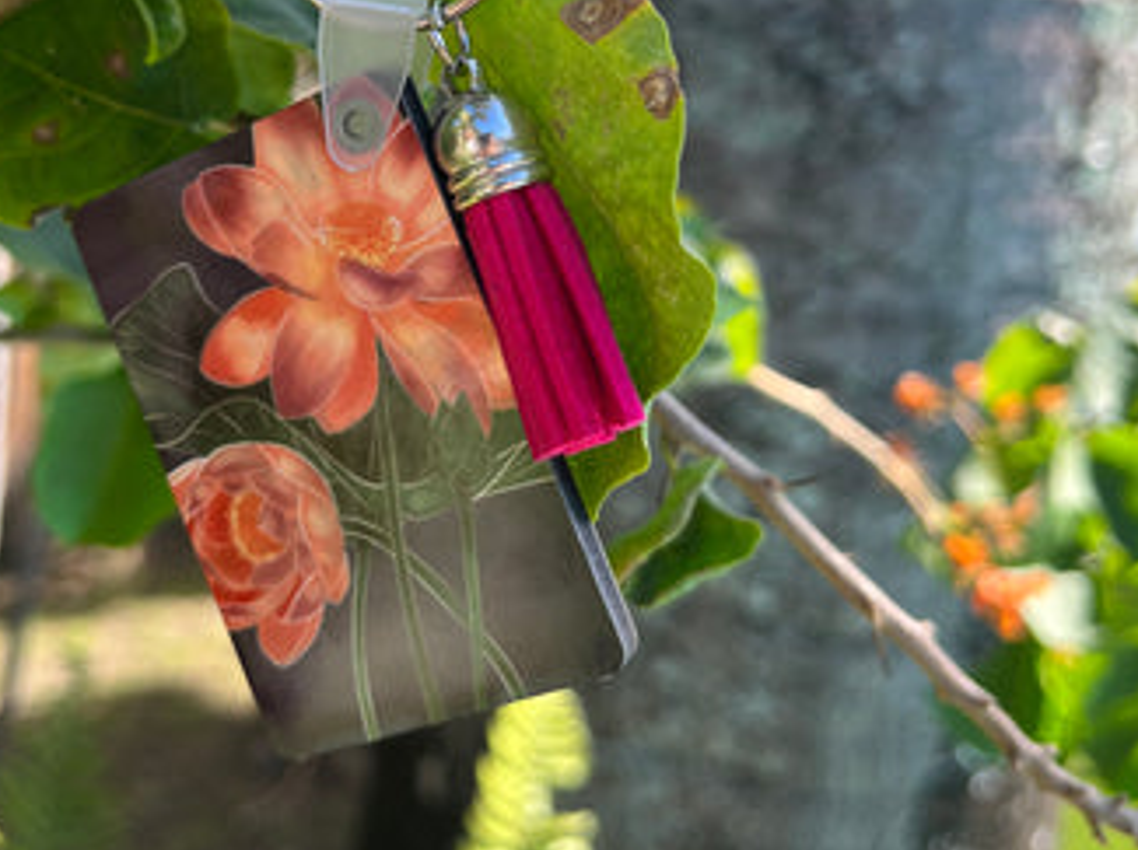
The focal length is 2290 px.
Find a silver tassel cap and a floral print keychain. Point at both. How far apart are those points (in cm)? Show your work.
Silver tassel cap: at (484, 141), depth ≈ 25.2 cm
Floral print keychain: at (348, 404), depth ≈ 27.0 cm
Difference in the image plane ≈ 3.5 cm
Depth difference = 27.0 − 25.2 = 1.8 cm
Distance = √(difference in the image plane² + depth difference²) = √(3.5² + 1.8²) = 3.9 cm
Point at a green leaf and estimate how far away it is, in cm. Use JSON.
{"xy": [593, 141], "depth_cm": 25.2}
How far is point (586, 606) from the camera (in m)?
0.259
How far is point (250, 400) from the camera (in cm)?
27.2
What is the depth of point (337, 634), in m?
0.270
